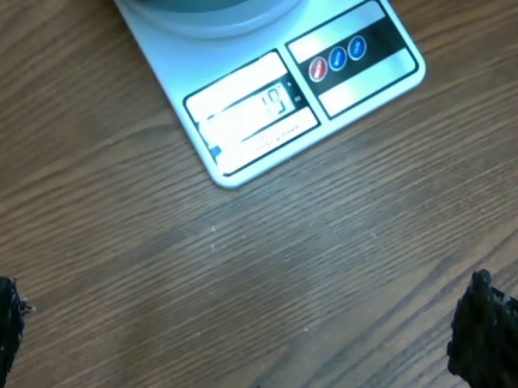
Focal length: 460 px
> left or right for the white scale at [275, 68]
Right
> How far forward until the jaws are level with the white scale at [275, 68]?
Around 0.205 m
